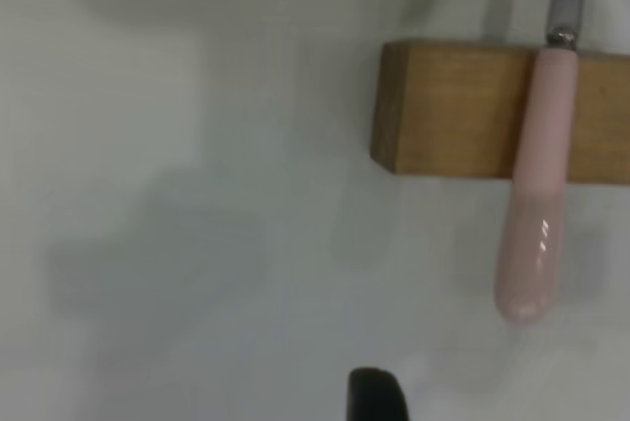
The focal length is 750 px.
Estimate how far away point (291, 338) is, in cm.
22.0
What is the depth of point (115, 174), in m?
0.206
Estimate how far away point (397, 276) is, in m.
0.217
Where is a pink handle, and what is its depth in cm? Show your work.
Position in the image: (528, 268)
Edge pixels: (522, 321), (553, 48)
Size in pixels = sqrt((553 - 522)^2 + (321 - 48)^2) = 275 px
True size ≈ 5.9 cm
Distance = focal length * true size / size in pixels = 750 * 5.9 / 275 = 16.1 cm
